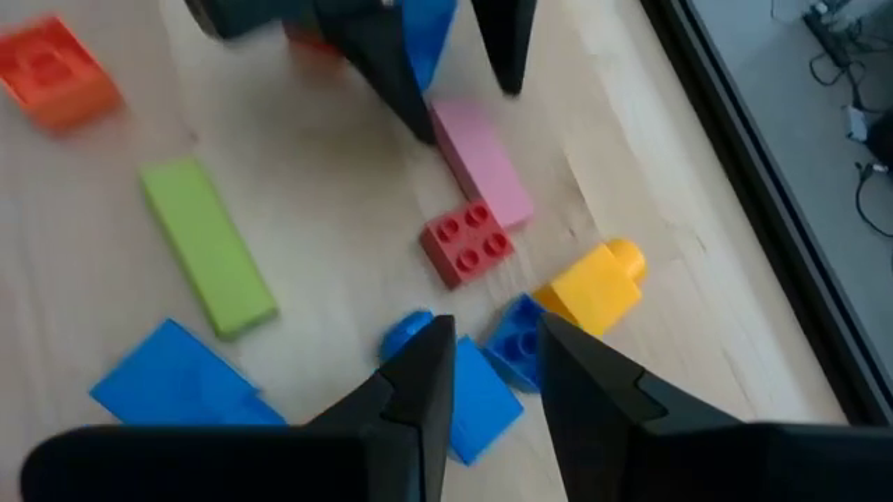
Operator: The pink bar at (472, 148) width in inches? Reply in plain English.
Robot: 1.1 in or so.
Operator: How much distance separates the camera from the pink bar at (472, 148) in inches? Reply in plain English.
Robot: Depth: 8.8 in.
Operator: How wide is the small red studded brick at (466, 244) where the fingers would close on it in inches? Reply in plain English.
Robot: It's about 1.4 in across.
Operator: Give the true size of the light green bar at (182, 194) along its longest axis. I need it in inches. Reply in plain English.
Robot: 2.9 in or so.
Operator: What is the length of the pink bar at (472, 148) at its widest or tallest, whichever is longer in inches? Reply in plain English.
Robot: I'd put the pink bar at (472, 148) at 2.9 in.
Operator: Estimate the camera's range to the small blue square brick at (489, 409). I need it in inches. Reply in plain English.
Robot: Looks like 6.8 in.
